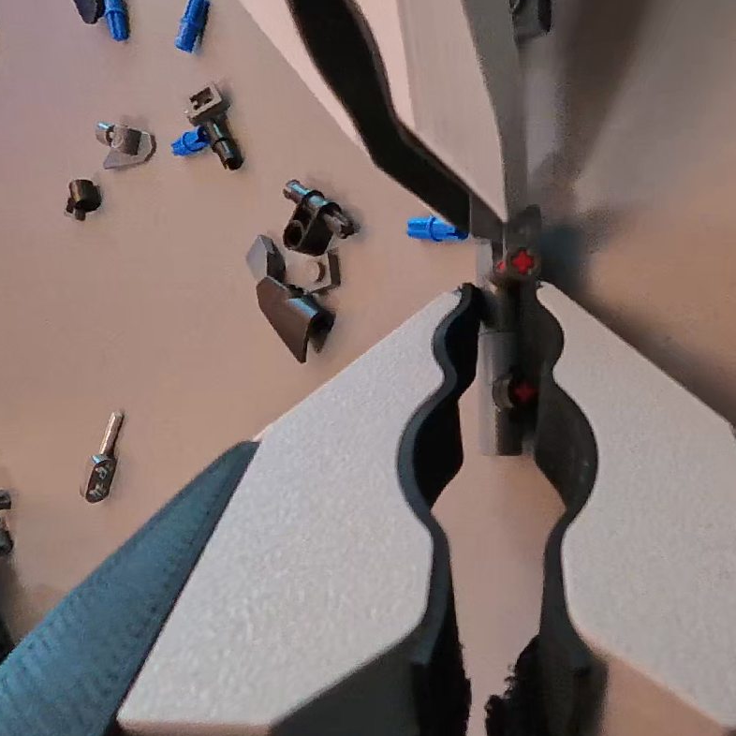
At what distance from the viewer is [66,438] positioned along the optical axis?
10.90 inches

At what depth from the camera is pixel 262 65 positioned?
212 millimetres

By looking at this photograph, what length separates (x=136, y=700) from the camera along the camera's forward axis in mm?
70

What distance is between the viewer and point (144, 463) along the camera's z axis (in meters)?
0.244

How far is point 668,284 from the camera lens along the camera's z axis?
5.11 inches
